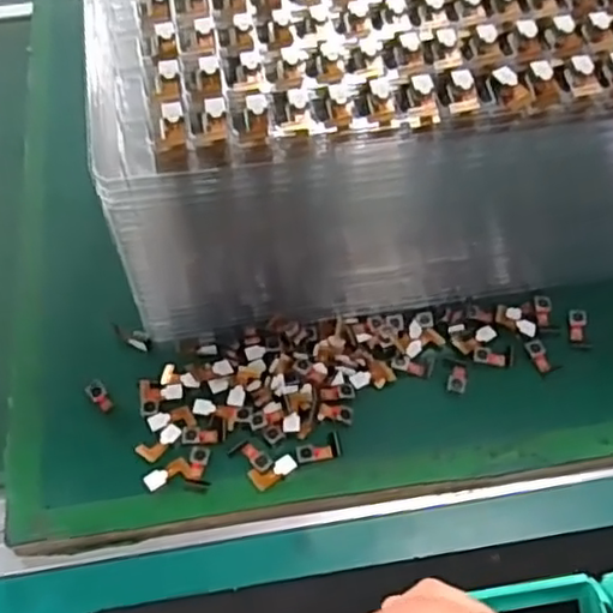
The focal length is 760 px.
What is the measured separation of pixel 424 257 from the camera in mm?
437

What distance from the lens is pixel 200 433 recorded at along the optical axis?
15.12 inches

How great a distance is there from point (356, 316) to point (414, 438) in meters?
0.08

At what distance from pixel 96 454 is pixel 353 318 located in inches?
6.01

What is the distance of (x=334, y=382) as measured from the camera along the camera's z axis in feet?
1.31

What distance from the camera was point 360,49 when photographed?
0.35 m

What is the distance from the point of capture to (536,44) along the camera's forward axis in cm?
35.3

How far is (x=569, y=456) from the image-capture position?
377mm

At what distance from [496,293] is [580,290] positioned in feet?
0.15

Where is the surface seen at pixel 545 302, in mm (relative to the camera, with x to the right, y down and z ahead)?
(134, -1, 429)

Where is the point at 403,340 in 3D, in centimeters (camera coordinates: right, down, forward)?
(5.3, 1.9, 41.2)

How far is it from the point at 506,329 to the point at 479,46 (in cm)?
14.8

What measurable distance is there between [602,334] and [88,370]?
280mm

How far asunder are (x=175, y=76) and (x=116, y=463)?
0.18m

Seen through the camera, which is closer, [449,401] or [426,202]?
[449,401]

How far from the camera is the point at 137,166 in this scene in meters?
0.33

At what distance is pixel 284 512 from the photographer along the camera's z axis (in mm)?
367

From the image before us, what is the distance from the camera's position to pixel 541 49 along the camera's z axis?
1.157 feet

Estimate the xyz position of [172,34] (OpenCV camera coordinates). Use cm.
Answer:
(-6.0, -12.1, 35.3)
